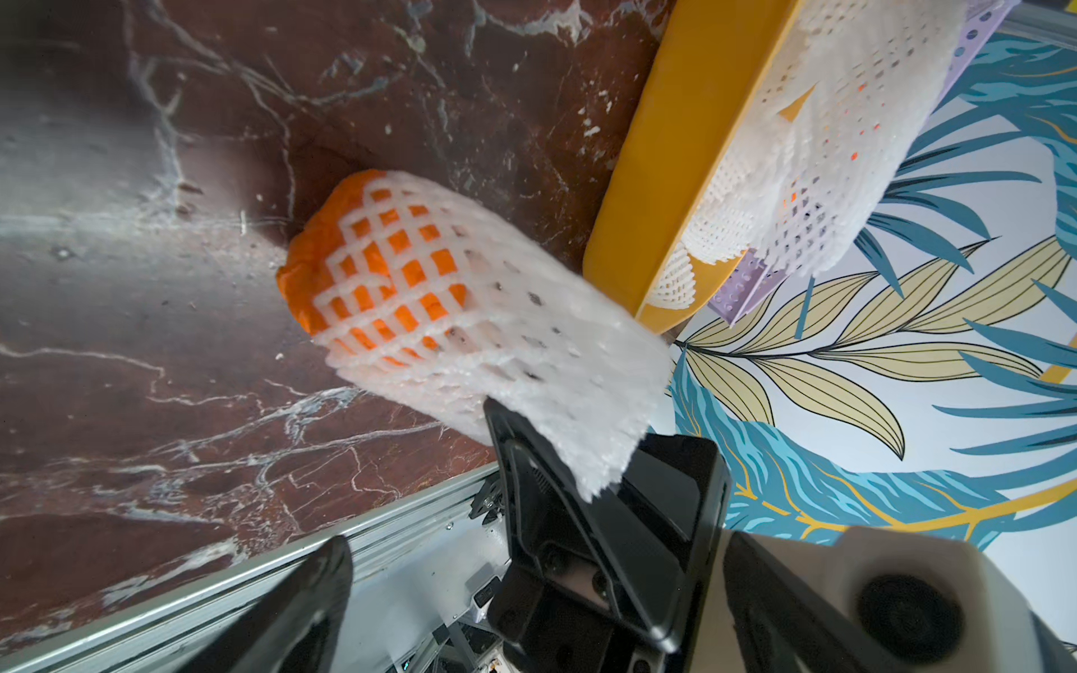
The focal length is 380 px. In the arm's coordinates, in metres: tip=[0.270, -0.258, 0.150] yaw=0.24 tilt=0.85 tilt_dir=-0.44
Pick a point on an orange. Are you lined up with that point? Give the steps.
Orange: pixel (314, 256)
Going straight down, the gripper lands at: (416, 385)
Offset right in the image: about -0.003 m
Offset up in the image: about 0.024 m
Image right, in the arm's axes = (cos(yaw), sin(yaw)) = (cos(0.24), sin(0.24)) = (0.971, 0.238)
Image up, in the arm's axes = (-sin(yaw), cos(yaw)) = (-0.238, 0.971)
Move = offset right * image right + offset up * image up = -0.003 * (0.971, 0.238) + 0.024 * (-0.238, 0.971) = (-0.009, 0.023) m
Target = tip + move = (0.270, -0.258) + (-0.009, 0.023) = (0.261, -0.235) m
Distance to move = sqrt((-0.009)^2 + 0.023^2) = 0.025 m
Lined up (within 0.02 m)? 0.025 >= 0.02, so no
